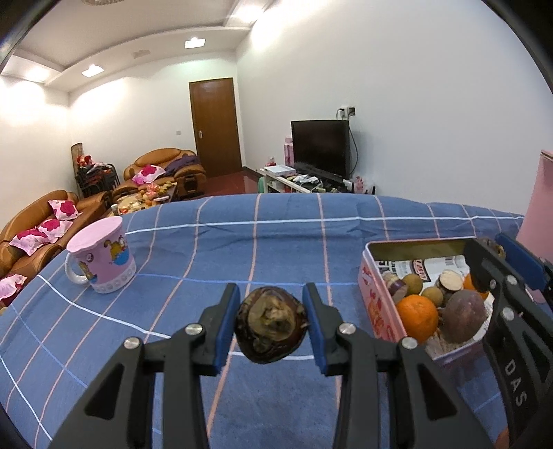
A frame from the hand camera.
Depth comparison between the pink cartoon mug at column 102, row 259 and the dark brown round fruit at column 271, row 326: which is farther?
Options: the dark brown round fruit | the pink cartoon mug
the pink cartoon mug
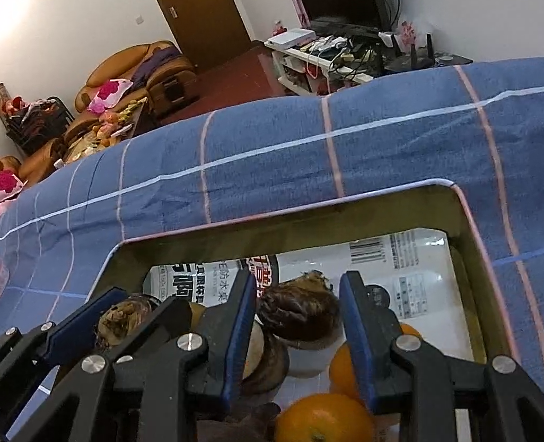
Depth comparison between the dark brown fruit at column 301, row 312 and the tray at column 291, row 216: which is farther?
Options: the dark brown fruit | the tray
the tray
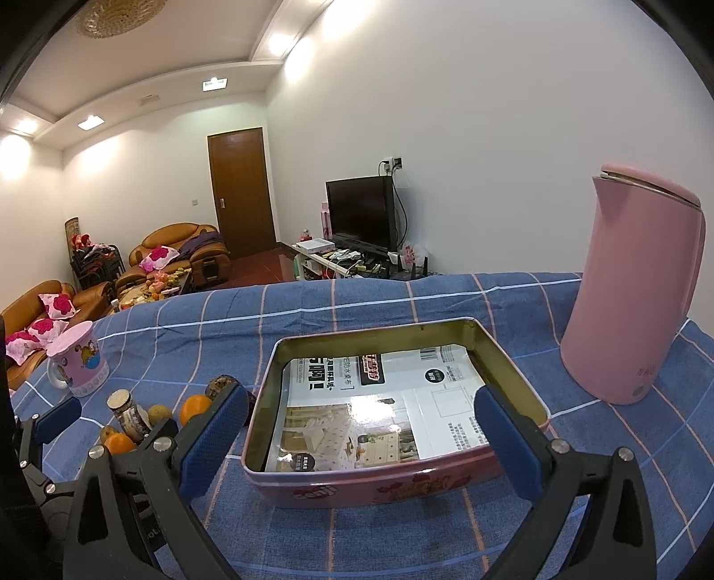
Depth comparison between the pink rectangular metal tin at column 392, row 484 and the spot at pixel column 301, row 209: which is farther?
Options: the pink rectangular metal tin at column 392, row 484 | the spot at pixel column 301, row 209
the spot at pixel column 301, row 209
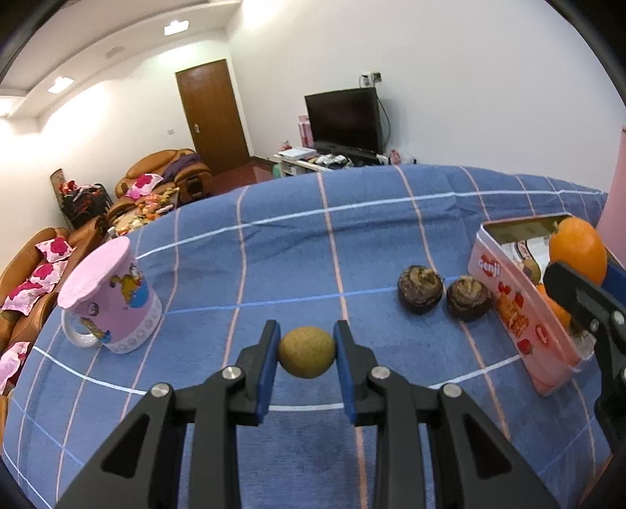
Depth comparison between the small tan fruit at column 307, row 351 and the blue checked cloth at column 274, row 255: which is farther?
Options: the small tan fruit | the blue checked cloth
the blue checked cloth
